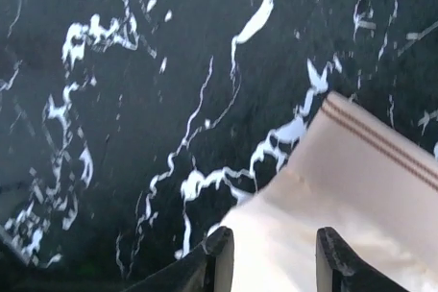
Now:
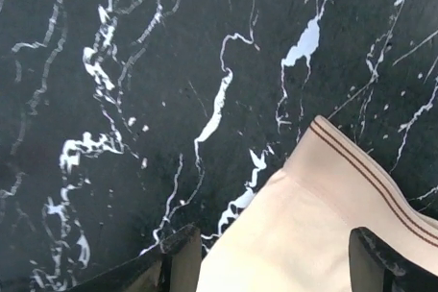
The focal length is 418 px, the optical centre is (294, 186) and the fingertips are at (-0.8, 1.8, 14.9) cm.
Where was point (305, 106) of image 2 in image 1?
[403, 1]
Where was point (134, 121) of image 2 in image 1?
[155, 5]
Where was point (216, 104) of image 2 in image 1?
out of view
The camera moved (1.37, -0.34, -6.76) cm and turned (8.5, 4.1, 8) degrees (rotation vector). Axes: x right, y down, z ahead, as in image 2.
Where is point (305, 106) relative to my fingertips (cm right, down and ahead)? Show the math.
In image 1: (403, 1)
Lens distortion: small
With the camera's turn undone = (403, 1) rotated by (-8.5, -4.1, -8) degrees = (346, 63)
Parallax in y = 63 − 106 = -43 px
Pixels from centre = 63 − 186 = -123 px
Depth = (focal length × move down − pixels from centre × move ahead) / parallax = (418 × (-0.34) − (-123) × (-6.76)) / (-43) = (-142.12 − 831.48) / (-43) = -973.6 / (-43) = 22.6 cm
Right of the camera = (x − centre x) × depth / focal length = (305 − 294) × 22.6 / 418 = 0.6 cm
Down from the camera = (y − centre y) × depth / focal length = (106 − 186) × 22.6 / 418 = -4.3 cm
From the fingertips = (right, down, depth) − fingertips = (0.6, -4.3, 22.6) − (-0.8, 1.8, 14.9) = (1.4, -6.1, 7.7) cm
Between the fingers? no
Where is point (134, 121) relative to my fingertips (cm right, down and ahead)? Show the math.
In image 1: (155, 5)
Lens distortion: small
With the camera's turn undone = (155, 5) rotated by (-8.5, -4.1, -8) degrees = (109, 93)
Parallax in y = 93 − 121 = -28 px
Pixels from centre = 93 − 186 = -93 px
Depth = (focal length × move down − pixels from centre × move ahead) / parallax = (418 × (-0.34) − (-93) × (-6.76)) / (-28) = (-142.12 − 628.68) / (-28) = -770.8 / (-28) = 27.5 cm
Right of the camera = (x − centre x) × depth / focal length = (134 − 294) × 27.5 / 418 = -10.5 cm
Down from the camera = (y − centre y) × depth / focal length = (121 − 186) × 27.5 / 418 = -4.3 cm
From the fingertips = (right, down, depth) − fingertips = (-10.5, -4.3, 27.5) − (-0.8, 1.8, 14.9) = (-9.7, -6.1, 12.6) cm
Between the fingers? no
